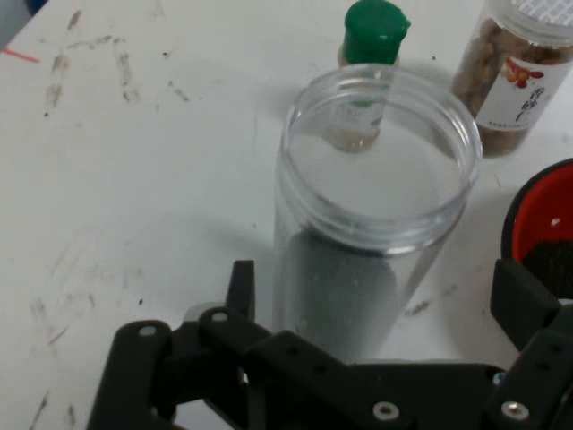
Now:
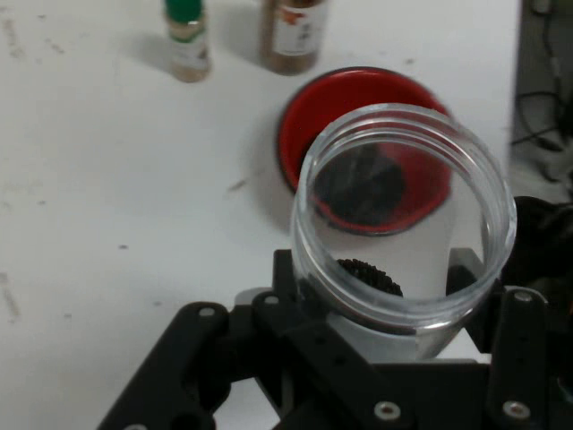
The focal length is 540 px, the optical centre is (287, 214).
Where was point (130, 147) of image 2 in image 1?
[263, 232]
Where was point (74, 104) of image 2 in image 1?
[195, 167]
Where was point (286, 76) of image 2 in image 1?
[481, 158]
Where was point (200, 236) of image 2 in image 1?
hidden
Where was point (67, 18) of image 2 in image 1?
[197, 59]
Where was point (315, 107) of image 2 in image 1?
[547, 206]
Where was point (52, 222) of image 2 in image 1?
hidden
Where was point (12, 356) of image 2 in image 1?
out of view
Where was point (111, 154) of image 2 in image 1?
[237, 240]
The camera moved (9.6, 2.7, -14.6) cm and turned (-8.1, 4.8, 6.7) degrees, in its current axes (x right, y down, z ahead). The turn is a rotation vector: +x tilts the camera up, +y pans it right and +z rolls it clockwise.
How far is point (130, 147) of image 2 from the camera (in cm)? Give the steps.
Same point in image 1: (263, 232)
Lens distortion: small
Corrected for the turn = (263, 232) rotated by (8.1, -4.8, -6.7) degrees = (215, 161)
Disparity in x = 215 - 130 = 85 px
Pixels from centre = 215 - 287 = -72 px
Depth = (focal length × move right - pixels from centre × move ahead) / disparity = (540 × 9.6 - (-72) × (-14.6)) / 85 = (5184 - 1051.2) / 85 = 4132.8 / 85 = 48.6 cm
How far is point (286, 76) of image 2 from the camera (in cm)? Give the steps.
Same point in image 1: (481, 158)
Lens distortion: small
Corrected for the turn = (481, 158) rotated by (8.1, -4.8, -6.7) degrees = (424, 62)
Disparity in x = 424 - 286 = 138 px
Pixels from centre = 424 - 287 = 137 px
Depth = (focal length × move right - pixels from centre × move ahead) / disparity = (540 × 9.6 - 137 × (-14.6)) / 138 = (5184 - (-2000.2)) / 138 = 7184.2 / 138 = 52.1 cm
